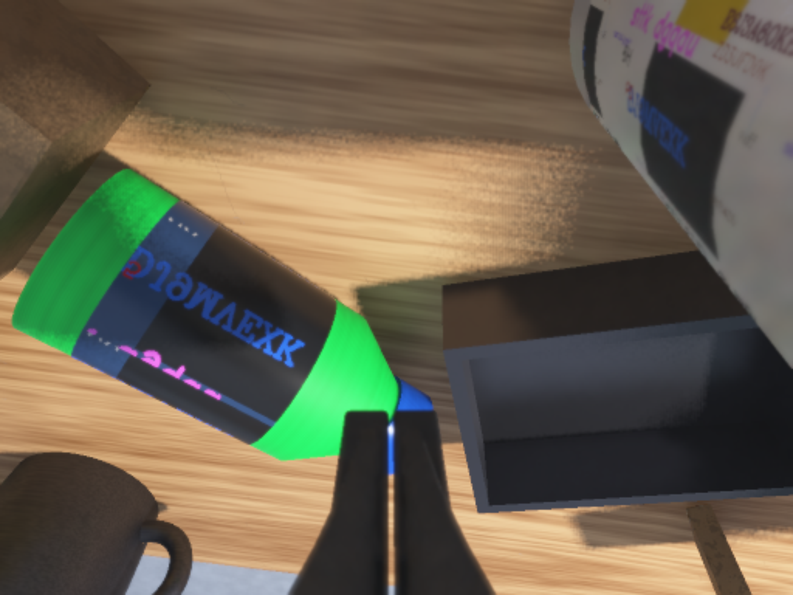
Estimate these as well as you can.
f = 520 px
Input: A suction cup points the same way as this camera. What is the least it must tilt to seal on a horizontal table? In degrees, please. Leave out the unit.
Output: 36
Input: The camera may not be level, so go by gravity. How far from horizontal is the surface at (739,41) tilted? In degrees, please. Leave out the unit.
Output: 90
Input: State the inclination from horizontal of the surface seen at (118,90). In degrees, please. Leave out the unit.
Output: 90
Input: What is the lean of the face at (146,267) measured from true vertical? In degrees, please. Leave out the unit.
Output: 37
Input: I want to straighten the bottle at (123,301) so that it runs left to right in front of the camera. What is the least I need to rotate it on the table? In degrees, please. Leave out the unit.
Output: 38
